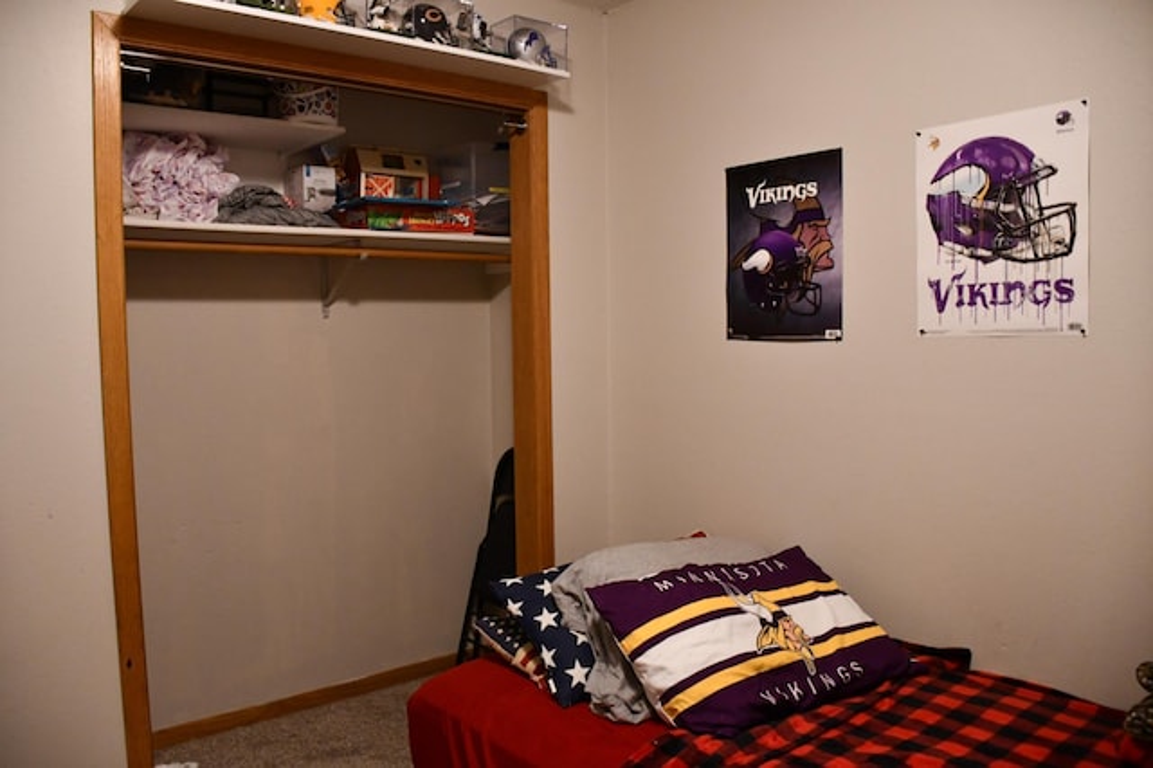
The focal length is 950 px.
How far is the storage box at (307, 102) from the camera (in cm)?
290.2
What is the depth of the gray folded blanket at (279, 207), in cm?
283.6
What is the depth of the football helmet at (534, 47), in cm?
276.4
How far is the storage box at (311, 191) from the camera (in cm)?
299.6
